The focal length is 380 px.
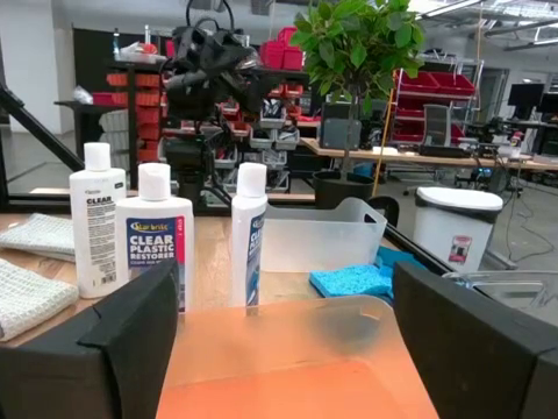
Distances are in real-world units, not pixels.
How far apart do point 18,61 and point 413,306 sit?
591.0 centimetres

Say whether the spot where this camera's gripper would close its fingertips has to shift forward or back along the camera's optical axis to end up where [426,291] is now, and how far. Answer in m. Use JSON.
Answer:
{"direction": "back", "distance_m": 0.019}

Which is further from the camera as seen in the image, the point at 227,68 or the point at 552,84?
the point at 552,84

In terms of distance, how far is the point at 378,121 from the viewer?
269.1cm

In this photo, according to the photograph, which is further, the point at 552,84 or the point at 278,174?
the point at 552,84

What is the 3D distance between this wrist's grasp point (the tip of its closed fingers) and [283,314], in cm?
23.4

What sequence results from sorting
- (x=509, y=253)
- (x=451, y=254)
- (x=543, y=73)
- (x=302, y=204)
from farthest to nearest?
(x=543, y=73) → (x=509, y=253) → (x=451, y=254) → (x=302, y=204)

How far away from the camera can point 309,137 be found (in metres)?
2.787

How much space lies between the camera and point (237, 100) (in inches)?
24.21

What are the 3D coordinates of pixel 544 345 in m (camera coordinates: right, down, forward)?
(0.043, 0.022, 0.064)

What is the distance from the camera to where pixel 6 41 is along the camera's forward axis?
14.695 ft

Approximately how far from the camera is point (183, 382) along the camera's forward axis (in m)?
0.317

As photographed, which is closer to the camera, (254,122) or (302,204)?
(302,204)

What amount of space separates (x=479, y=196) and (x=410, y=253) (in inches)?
74.54

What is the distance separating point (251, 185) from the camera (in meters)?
0.318

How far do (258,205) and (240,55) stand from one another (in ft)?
1.063

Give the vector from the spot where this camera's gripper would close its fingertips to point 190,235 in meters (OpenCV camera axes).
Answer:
(-0.084, 0.004, 0.227)

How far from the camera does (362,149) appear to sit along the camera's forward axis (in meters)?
2.605

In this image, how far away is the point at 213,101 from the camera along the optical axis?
0.624 meters

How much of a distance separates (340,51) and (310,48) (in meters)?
0.049

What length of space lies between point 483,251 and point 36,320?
237.5cm

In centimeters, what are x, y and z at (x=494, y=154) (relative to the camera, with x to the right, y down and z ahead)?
(144.3, -37.1, 262.3)

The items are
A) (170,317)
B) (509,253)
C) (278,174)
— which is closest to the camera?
(170,317)

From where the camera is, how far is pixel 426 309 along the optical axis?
9.1 centimetres

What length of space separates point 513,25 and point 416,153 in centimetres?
377.4

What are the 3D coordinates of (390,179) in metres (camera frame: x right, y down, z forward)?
(1.342, -0.361, 4.691)

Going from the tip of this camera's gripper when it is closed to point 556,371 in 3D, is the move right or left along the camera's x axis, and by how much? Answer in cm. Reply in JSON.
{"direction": "right", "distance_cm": 3.9}
